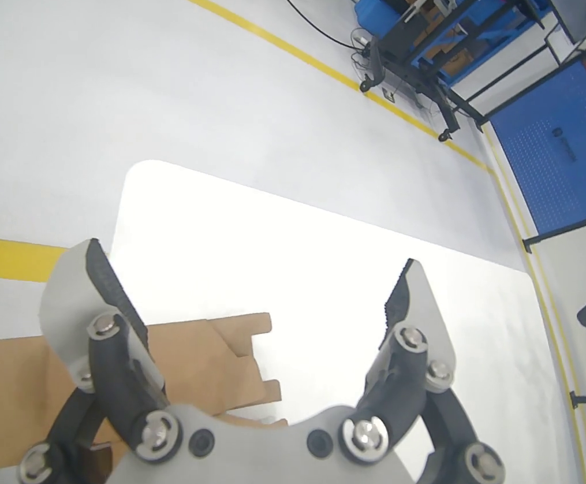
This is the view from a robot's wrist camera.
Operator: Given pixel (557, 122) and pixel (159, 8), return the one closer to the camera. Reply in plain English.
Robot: Of pixel (557, 122) and pixel (159, 8), nearest the camera position is pixel (159, 8).
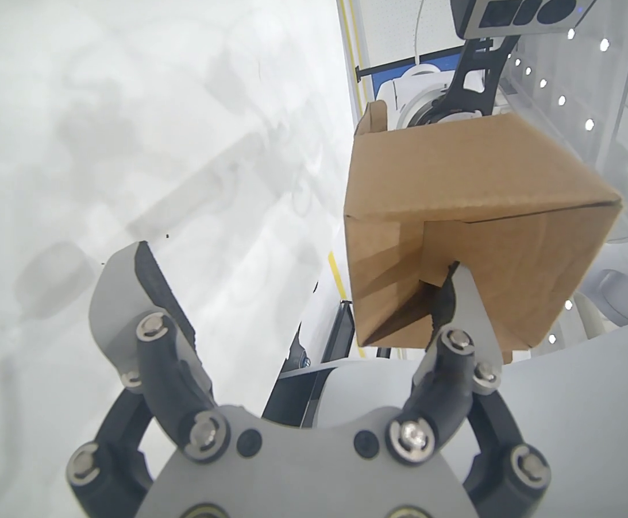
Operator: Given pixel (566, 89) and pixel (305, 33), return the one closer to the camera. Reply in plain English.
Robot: Of pixel (566, 89) and pixel (305, 33), nearest the camera position is pixel (305, 33).
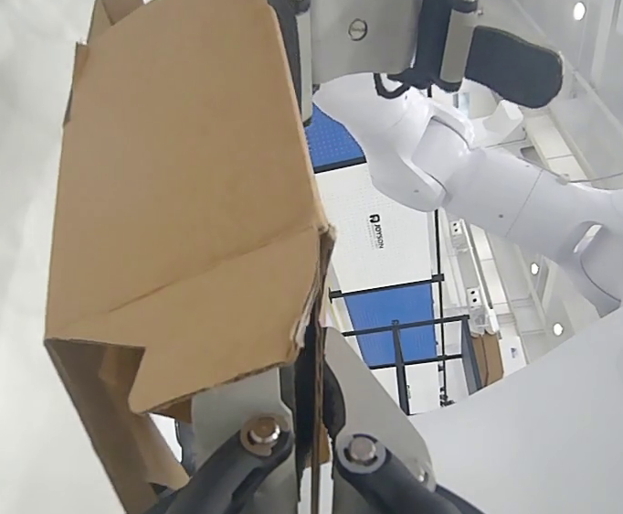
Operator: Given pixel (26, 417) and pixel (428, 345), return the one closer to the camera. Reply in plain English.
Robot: Of pixel (26, 417) and pixel (428, 345), nearest the camera position is pixel (26, 417).
